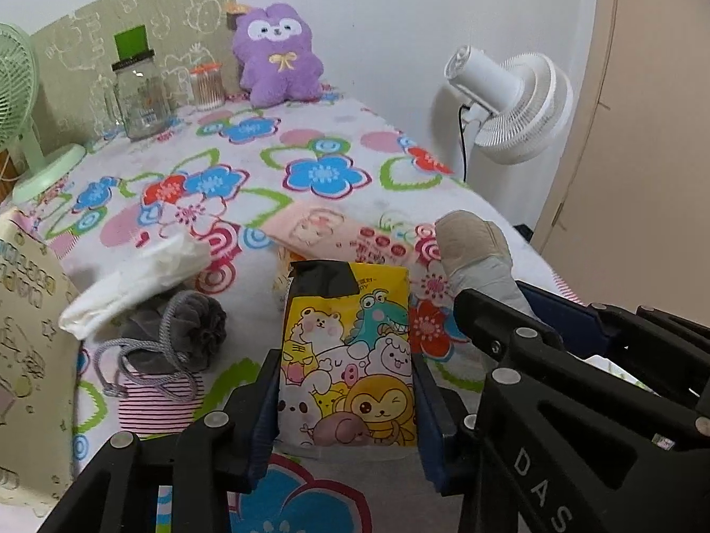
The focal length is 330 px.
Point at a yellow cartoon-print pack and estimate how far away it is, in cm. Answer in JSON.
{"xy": [346, 379], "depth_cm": 10.1}
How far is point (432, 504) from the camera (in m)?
0.115
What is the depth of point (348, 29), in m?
0.526
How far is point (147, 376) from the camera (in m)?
0.158
